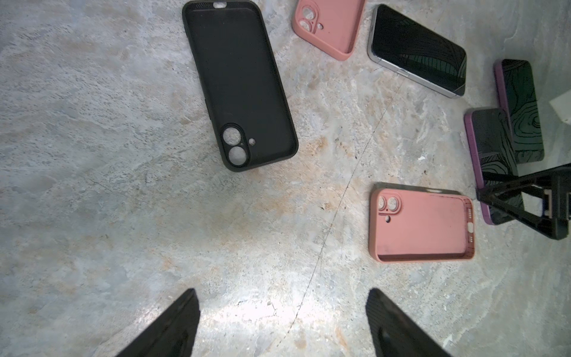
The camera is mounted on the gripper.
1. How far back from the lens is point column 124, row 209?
Roughly 15.9 centimeters.
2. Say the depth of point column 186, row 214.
Roughly 17.1 centimeters.
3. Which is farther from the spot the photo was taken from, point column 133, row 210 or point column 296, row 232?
Point column 296, row 232.
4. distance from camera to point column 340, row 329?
Roughly 20.0 centimeters.
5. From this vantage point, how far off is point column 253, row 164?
Roughly 18.8 centimeters.
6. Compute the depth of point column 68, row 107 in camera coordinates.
Roughly 15.5 centimeters.
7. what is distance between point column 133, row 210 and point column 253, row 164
Roughly 10.3 centimeters.
